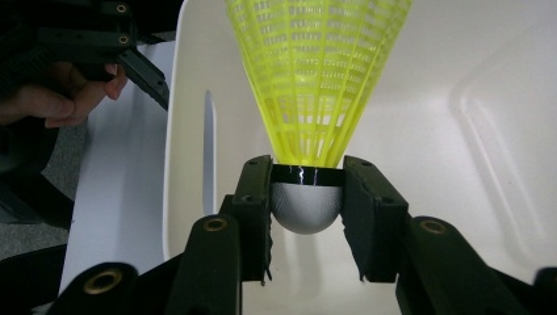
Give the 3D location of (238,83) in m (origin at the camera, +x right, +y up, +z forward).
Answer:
(-0.030, 0.056, 0.217)

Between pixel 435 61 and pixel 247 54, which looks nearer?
pixel 247 54

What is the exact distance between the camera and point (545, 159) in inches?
8.61

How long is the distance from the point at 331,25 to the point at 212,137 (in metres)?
0.12

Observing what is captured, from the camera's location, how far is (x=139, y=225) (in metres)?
0.26

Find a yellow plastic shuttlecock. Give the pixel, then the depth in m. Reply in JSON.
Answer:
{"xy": [319, 79], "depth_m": 0.087}

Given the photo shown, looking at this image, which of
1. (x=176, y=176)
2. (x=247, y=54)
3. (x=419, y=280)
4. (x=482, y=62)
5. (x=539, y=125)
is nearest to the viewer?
(x=419, y=280)

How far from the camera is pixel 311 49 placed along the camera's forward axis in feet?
0.28

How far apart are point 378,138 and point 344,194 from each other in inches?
7.43

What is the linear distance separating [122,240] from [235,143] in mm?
140

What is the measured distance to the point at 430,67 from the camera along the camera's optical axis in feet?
0.82

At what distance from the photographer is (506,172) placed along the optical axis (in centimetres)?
24.2

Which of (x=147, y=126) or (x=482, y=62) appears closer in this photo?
(x=482, y=62)

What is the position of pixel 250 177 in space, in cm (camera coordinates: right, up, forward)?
(-0.8, -0.6, 8.7)

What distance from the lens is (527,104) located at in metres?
0.23

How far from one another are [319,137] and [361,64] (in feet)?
0.08

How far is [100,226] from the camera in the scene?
0.26 metres

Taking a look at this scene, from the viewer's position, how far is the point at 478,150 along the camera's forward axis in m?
0.25
